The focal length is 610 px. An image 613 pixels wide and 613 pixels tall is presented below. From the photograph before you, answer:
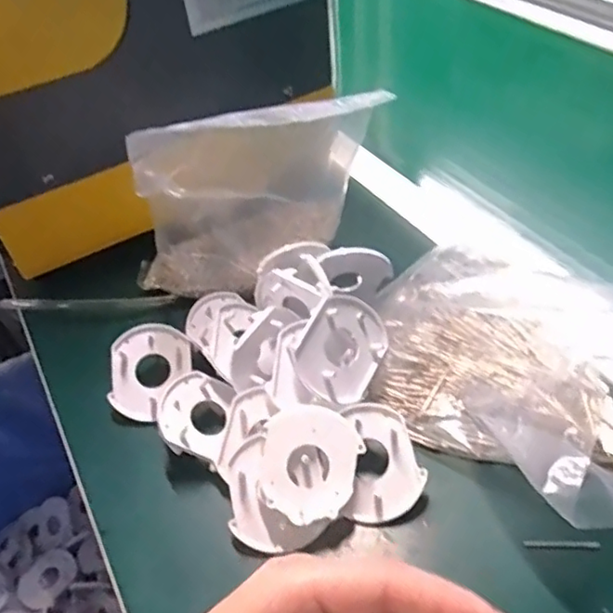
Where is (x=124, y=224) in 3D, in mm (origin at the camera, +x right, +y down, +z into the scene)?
(-164, -74, 548)

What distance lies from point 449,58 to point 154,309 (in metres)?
1.33

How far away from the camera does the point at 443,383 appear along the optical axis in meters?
0.42

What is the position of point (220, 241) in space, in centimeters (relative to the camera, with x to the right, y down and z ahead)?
(-7.5, -5.8, 53.3)

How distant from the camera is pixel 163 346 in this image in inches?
18.06

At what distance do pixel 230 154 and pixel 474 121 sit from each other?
56.71 inches

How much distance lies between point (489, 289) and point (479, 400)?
87 mm

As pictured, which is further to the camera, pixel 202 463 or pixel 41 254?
pixel 41 254

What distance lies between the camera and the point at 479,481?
38.4 cm

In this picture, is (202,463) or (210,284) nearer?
(202,463)

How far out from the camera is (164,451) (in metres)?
0.42

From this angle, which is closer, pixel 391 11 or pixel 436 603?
pixel 436 603

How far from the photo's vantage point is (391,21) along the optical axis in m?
1.49

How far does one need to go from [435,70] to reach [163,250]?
51.22 inches

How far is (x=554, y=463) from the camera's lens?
320mm

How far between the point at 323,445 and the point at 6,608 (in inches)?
22.66

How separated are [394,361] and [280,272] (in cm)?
10.4

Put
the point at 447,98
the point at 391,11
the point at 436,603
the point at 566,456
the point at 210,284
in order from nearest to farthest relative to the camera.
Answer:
the point at 436,603
the point at 566,456
the point at 210,284
the point at 391,11
the point at 447,98

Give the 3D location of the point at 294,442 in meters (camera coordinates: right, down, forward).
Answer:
(-0.007, 0.084, 0.373)

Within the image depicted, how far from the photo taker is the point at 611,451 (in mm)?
386

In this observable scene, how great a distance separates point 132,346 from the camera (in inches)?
17.85

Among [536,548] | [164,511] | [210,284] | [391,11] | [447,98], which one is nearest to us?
[536,548]

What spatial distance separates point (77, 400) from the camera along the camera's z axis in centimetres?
47.3
